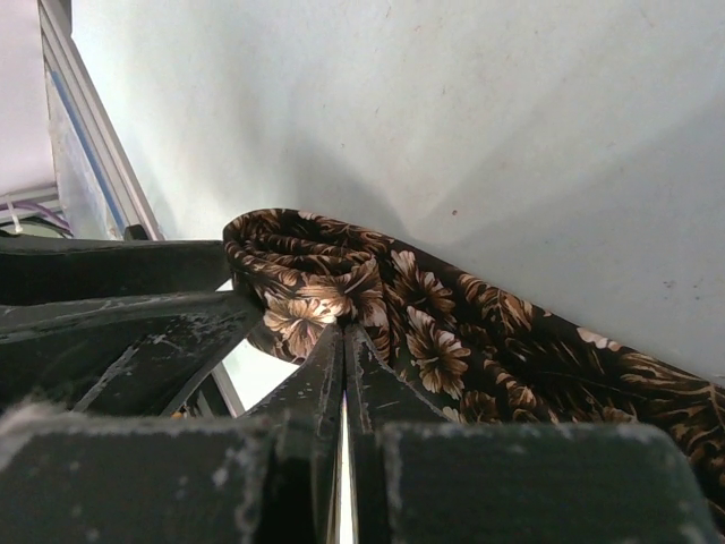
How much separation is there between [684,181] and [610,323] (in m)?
0.031

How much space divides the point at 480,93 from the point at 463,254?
3.8 centimetres

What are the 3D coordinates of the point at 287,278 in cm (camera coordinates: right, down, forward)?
(-2.2, 0.2, 13.9)

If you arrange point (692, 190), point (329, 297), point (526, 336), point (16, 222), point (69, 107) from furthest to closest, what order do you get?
point (16, 222) > point (69, 107) > point (329, 297) > point (526, 336) > point (692, 190)

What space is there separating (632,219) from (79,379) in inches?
5.56

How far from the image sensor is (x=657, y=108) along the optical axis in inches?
3.23

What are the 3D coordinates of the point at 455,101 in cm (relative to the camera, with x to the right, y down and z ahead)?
(2.1, -3.9, 11.2)

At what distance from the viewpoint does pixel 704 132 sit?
0.257 feet

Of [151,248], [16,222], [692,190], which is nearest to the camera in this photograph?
[692,190]

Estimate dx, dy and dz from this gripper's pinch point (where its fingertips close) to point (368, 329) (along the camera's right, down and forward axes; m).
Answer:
(0.007, -0.002, -0.013)

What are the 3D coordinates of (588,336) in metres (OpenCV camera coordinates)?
(0.045, 0.013, 0.099)

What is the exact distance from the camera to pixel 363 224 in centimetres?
15.1

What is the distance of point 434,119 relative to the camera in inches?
4.65

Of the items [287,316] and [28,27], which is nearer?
[287,316]

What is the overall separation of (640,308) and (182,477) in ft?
0.296

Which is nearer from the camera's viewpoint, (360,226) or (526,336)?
(526,336)

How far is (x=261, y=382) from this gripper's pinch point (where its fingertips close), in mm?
124

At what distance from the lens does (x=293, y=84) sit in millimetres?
157

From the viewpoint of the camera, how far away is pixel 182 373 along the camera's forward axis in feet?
0.488

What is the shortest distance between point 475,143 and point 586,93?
0.087ft

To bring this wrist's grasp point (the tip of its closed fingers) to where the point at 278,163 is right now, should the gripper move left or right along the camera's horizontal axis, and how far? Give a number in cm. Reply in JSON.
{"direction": "left", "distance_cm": 2.5}

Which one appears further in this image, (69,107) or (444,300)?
(69,107)

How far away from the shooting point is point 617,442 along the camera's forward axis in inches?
1.32

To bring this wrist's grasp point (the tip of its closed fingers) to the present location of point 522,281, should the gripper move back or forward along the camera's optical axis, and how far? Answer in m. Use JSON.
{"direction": "back", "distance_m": 0.037}

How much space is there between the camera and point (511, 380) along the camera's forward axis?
4.37 inches

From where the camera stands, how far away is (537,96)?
3.82 inches

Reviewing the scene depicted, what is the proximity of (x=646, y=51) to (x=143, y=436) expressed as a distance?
0.300ft
